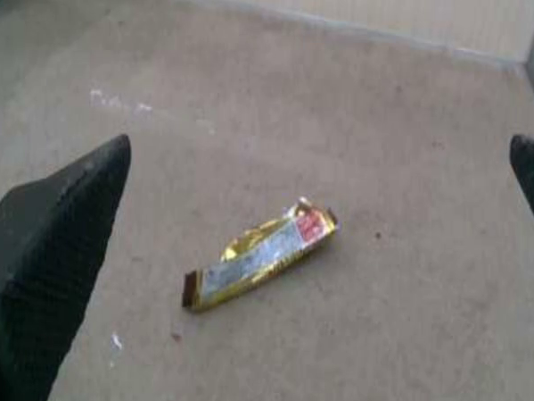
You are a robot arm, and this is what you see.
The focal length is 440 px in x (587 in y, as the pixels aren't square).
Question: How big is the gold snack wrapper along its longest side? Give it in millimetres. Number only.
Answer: 191

